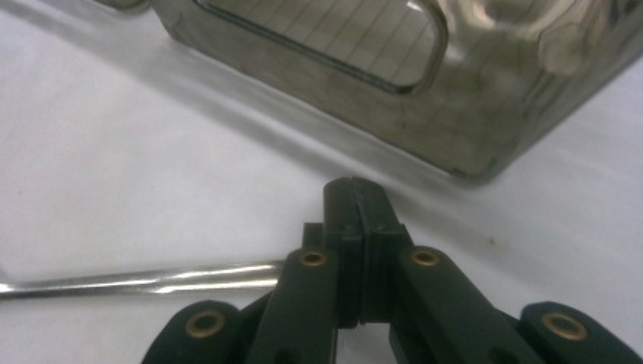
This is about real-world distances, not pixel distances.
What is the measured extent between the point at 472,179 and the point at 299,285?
0.08 metres

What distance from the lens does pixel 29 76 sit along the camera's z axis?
0.478 ft

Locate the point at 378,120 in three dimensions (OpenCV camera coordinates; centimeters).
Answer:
(2.0, -2.1, 11.2)

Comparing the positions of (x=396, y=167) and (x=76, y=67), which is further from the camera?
(x=76, y=67)

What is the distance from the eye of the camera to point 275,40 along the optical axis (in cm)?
10.5

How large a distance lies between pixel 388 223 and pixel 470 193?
54 millimetres

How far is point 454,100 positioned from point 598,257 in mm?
74

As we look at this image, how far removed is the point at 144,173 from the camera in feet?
0.41

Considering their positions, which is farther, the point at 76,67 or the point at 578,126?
the point at 76,67

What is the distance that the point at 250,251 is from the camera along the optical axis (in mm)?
112

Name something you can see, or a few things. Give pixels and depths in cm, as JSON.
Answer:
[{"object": "spoon handle", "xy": [153, 276], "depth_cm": 11.1}]

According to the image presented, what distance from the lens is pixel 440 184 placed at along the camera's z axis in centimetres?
11.7

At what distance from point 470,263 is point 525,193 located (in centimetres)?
3.3

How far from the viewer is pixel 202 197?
0.395ft

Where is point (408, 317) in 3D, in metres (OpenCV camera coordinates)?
(0.017, 0.026, 0.064)

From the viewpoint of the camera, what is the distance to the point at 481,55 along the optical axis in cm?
7.0

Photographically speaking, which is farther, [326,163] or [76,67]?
[76,67]

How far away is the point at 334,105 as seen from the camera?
0.12 meters
